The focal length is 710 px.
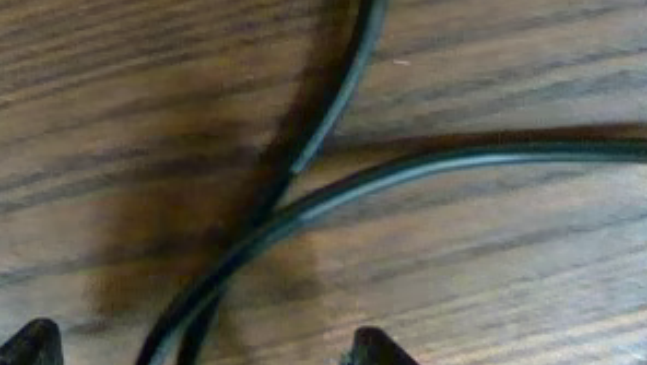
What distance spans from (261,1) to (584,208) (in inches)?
2.17

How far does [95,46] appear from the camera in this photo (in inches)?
3.71

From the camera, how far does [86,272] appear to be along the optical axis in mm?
103

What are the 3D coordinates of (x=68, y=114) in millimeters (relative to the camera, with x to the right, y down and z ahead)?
(-36, -9, 97)

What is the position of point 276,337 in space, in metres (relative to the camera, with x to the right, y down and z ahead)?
(-0.007, 0.023, 0.109)

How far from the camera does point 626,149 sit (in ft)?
0.347

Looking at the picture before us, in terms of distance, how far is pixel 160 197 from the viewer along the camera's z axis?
0.332 feet

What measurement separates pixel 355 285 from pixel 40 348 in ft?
0.152

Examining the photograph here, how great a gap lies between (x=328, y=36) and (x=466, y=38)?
0.75 inches

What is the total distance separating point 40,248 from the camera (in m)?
0.101

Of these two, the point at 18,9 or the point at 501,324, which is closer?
the point at 18,9

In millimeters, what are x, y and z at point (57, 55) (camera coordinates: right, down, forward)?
(-37, -18, 94)

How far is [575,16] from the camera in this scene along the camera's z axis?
0.332ft

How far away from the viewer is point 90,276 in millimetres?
103

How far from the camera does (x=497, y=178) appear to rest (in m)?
0.106

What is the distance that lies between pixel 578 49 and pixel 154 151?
0.061m

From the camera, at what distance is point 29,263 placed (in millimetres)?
102

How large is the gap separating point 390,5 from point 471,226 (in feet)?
0.112

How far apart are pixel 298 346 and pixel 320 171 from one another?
0.027 m
